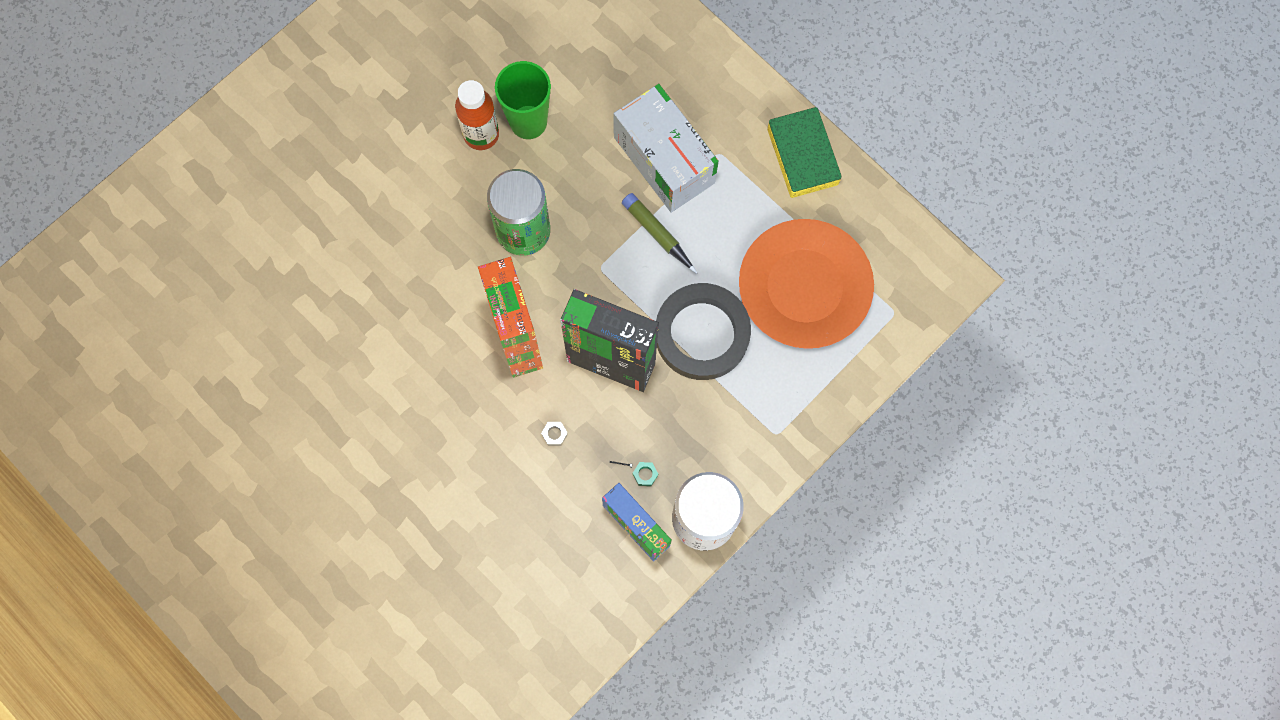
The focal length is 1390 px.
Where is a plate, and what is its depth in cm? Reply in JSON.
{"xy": [806, 283], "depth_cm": 166.6}
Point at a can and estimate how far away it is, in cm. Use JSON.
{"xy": [707, 510], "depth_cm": 149.5}
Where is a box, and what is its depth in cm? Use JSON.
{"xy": [636, 522], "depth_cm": 153.3}
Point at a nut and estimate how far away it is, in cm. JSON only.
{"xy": [549, 428], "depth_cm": 161.6}
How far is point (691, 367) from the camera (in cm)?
161.9
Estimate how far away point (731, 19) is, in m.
2.574
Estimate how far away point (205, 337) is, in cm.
164.9
